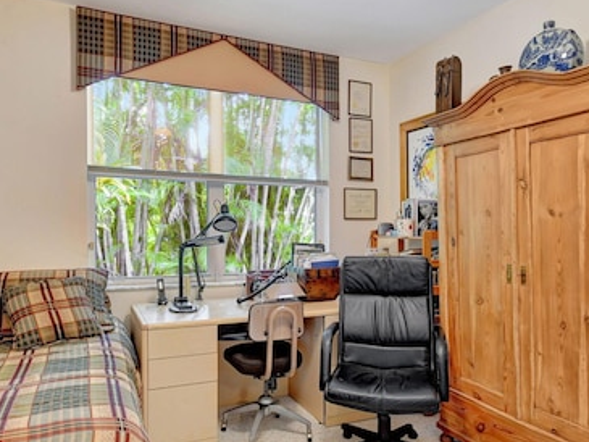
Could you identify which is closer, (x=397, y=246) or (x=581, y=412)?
(x=581, y=412)

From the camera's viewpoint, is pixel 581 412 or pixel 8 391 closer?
pixel 8 391

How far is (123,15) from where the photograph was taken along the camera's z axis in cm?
293

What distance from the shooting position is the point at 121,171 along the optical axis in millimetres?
3056

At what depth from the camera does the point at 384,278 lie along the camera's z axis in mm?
2629

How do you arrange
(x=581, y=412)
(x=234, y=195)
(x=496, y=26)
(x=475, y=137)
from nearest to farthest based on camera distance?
(x=581, y=412) → (x=475, y=137) → (x=496, y=26) → (x=234, y=195)

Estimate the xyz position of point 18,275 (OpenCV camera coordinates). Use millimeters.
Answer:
(-1497, 294, 2562)

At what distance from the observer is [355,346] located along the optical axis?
8.61ft

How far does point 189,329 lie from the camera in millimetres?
2521

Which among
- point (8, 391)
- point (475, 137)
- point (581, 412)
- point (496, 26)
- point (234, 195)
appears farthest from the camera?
point (234, 195)

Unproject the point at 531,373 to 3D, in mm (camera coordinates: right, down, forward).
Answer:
(1075, 691, 2125)

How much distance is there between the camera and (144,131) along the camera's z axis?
315 cm

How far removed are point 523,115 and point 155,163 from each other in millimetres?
2238

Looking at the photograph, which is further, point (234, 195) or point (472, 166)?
point (234, 195)

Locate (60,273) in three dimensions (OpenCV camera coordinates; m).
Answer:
(-1.32, 0.30, 2.67)

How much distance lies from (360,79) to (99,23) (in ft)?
6.31

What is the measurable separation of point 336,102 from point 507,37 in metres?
1.26

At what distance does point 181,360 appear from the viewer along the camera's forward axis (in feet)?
8.22

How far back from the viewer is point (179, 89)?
324 centimetres

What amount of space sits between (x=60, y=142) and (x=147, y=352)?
4.53 feet

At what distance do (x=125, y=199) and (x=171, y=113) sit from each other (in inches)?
26.1

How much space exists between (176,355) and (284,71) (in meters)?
2.08

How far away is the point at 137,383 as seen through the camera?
7.49 ft
